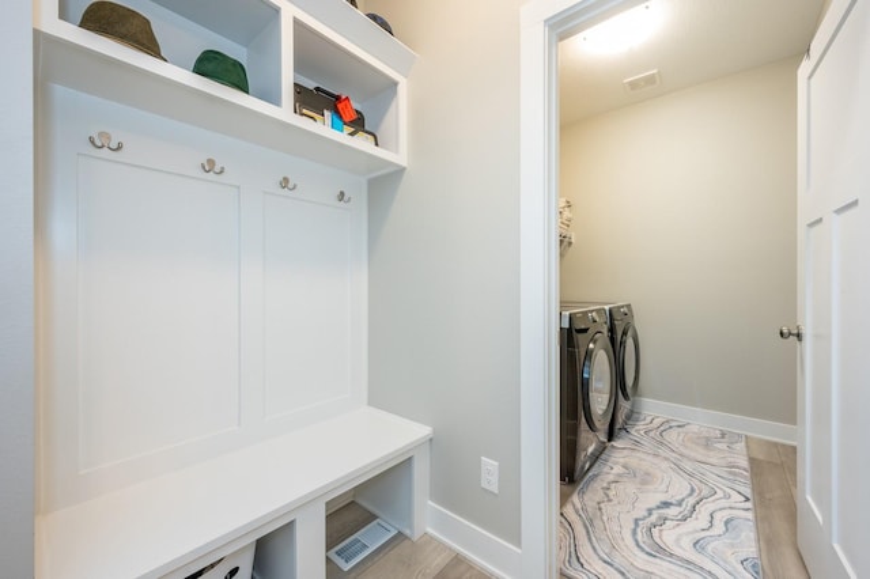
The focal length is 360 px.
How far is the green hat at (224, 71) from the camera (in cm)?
103.6
